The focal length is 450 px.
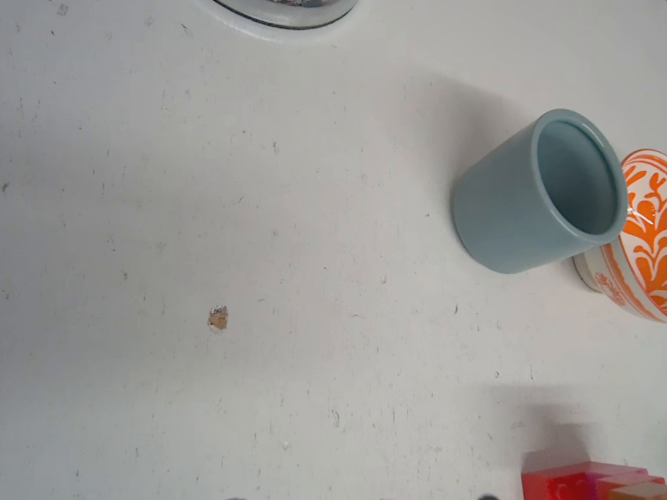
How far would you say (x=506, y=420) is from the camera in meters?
0.28

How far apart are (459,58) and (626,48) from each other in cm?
23.5

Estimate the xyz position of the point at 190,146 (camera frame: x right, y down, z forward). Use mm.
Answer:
(-75, -51, 240)

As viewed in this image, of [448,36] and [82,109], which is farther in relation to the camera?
[448,36]

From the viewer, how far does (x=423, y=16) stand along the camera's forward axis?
34.1 centimetres

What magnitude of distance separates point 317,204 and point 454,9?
0.21m

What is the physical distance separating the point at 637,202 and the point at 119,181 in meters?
0.35

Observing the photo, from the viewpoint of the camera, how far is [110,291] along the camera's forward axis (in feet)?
0.68

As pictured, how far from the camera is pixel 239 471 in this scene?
20.8 centimetres

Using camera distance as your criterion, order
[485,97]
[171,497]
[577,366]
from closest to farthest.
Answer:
[171,497] < [577,366] < [485,97]

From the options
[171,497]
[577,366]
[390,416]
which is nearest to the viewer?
[171,497]

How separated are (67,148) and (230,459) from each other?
158 mm

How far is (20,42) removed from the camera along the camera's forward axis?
21.9 centimetres

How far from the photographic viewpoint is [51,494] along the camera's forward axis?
17.8 centimetres

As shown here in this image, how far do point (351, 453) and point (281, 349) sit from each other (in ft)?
0.20

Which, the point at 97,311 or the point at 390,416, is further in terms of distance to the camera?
the point at 390,416

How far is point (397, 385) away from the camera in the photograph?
0.25 meters

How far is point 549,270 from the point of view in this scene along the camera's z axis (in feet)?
1.06

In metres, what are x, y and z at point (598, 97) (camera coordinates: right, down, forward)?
(0.245, -0.132, 0.411)

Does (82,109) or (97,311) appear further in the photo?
(82,109)

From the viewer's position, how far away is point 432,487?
245mm

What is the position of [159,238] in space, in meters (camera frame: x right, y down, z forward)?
(-0.085, -0.004, 0.221)
